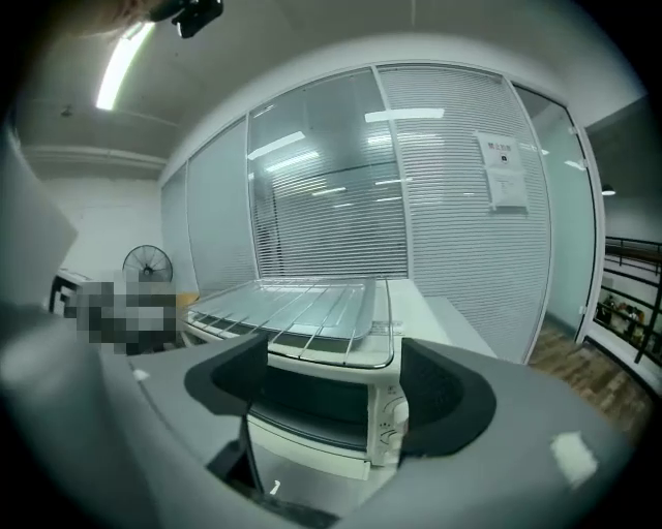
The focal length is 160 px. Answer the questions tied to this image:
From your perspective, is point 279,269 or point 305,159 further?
point 279,269

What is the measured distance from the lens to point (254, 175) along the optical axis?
101.7 centimetres

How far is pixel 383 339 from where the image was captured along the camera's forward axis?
0.448ft

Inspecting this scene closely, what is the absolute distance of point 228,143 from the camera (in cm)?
104.3

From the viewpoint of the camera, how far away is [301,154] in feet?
2.915

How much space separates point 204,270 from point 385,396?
1.888 m

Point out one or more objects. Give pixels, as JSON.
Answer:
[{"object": "rack", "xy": [309, 310]}]

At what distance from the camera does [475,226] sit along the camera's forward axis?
26.02 inches

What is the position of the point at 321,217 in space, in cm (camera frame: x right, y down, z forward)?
(-7.4, -26.8, 92.3)

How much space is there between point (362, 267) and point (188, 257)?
1.943 m

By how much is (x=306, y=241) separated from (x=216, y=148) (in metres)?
1.354

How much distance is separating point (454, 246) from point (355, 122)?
924 mm

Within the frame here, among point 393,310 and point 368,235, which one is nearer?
point 393,310

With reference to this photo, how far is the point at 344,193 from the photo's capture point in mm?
857

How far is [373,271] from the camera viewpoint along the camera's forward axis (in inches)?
34.75

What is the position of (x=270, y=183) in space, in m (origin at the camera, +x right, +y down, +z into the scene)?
(-0.442, -0.552, 0.989)

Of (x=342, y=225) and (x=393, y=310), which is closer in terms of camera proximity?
(x=393, y=310)

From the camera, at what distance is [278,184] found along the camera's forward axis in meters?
0.971
